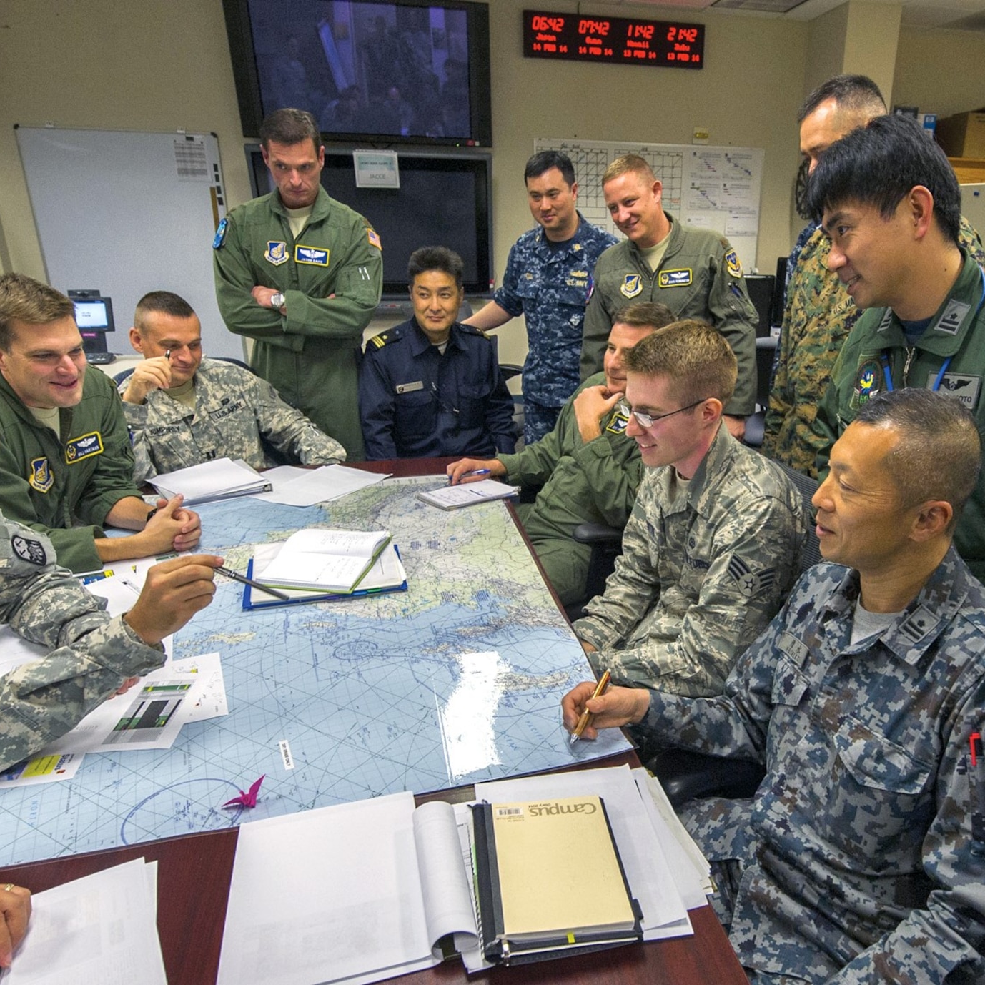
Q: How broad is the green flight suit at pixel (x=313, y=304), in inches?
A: roughly 18.1 in
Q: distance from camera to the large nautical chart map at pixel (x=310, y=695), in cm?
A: roughly 114.8 cm
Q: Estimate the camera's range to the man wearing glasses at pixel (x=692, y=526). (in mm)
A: roughly 1447 mm
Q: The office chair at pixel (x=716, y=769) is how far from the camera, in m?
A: roughly 1.154 m
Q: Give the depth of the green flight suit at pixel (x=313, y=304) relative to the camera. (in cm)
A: roughly 231.4 cm
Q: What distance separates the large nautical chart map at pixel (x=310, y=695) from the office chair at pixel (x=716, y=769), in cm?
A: roughly 56.8 cm
